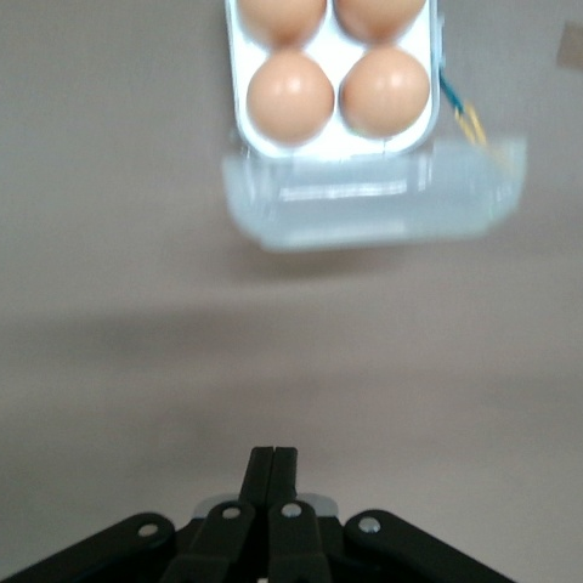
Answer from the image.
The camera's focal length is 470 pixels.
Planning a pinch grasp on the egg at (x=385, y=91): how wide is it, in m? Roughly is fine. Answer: Around 0.04 m across.
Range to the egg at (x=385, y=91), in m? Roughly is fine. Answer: Close to 0.21 m.
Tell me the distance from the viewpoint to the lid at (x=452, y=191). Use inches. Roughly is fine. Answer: It's about 8 in away.
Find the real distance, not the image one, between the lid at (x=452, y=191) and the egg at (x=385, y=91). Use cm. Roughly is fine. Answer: Straight line: 5 cm.
